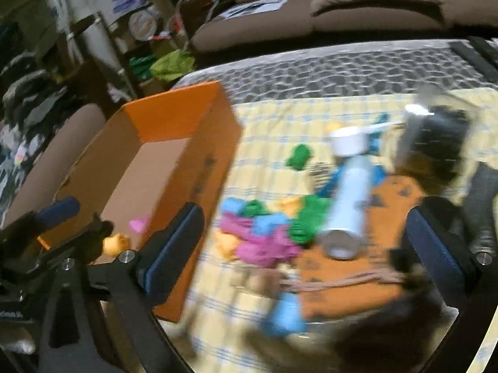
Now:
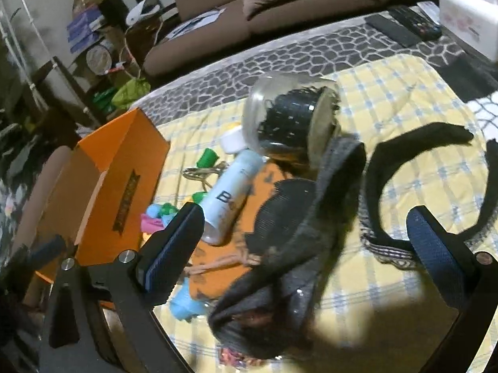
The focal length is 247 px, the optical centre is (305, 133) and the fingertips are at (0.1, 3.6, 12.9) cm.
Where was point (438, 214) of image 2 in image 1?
out of view
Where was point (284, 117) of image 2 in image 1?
[438, 134]
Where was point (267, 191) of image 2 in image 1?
[404, 205]
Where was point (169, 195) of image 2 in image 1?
[249, 189]
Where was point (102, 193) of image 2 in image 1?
[174, 176]
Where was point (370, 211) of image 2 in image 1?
[491, 233]
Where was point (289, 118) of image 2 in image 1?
[444, 135]
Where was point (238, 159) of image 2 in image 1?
[357, 164]
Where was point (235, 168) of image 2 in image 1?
[361, 175]
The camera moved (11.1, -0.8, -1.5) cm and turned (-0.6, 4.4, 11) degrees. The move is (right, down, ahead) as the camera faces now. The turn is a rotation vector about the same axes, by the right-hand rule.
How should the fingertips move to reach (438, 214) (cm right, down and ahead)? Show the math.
Same point in image 1: out of view, so can't triangulate
Depth by eye ≈ 18.7 cm
Right of the camera ≈ 11.8 cm
Down from the camera ≈ 7.2 cm
From the fingertips = (right, down, depth) − fingertips = (11.8, 7.2, 18.7) − (0.1, 3.6, 12.9) = (11.7, 3.6, 5.8) cm
If I closed now, would that point be between the fingertips? no
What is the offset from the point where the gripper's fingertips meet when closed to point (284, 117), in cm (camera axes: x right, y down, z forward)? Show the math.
Same point in image 1: (438, 134)
Lens distortion: too large to triangulate
Depth by eye ≈ 19.6 cm
Right of the camera = (x − centre x) × depth / focal length = (284 − 305) × 19.6 / 247 = -1.7 cm
Down from the camera = (y − centre y) × depth / focal length = (117 − 133) × 19.6 / 247 = -1.3 cm
From the fingertips = (right, down, depth) − fingertips = (-1.7, -1.3, 19.6) − (0.1, 3.6, 12.9) = (-1.8, -4.9, 6.7) cm
If I closed now, would that point be between the fingertips? no
